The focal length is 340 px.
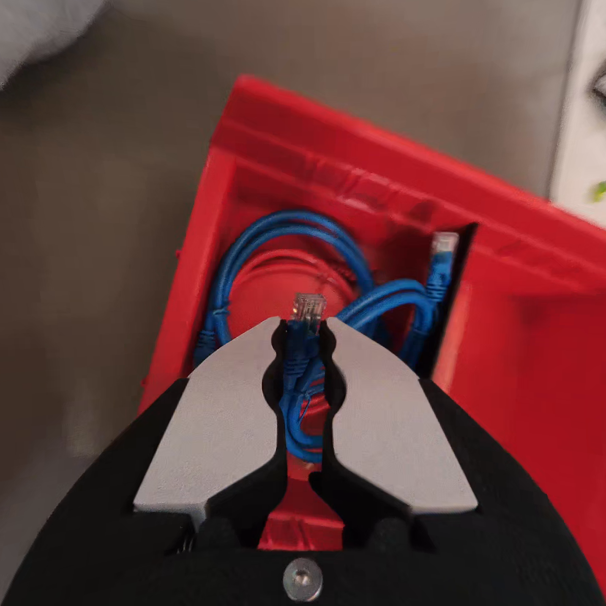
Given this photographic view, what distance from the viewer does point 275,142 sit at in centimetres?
18.4

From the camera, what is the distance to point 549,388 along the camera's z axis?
0.257m

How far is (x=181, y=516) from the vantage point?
0.058 metres

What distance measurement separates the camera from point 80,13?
0.676 feet

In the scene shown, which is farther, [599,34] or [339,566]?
[599,34]

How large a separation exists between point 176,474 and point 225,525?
16 mm

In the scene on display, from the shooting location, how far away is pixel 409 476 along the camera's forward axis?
0.212 feet

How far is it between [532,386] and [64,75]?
0.402m

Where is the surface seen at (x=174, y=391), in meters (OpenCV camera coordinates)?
(-0.034, 0.024, 0.088)

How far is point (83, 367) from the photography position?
222 mm

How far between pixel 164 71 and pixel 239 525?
28.5 centimetres

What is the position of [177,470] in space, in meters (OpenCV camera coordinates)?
(-0.026, 0.035, 0.066)

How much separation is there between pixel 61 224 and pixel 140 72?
0.376 feet

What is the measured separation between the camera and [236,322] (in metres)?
0.241

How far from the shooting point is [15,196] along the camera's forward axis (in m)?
0.225

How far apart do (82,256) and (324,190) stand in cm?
16.2

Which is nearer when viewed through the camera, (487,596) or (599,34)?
(487,596)

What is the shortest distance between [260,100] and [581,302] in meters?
0.262

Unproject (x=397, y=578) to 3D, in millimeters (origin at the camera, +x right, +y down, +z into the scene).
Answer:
(14, 40, 45)

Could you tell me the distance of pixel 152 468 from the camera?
67 millimetres
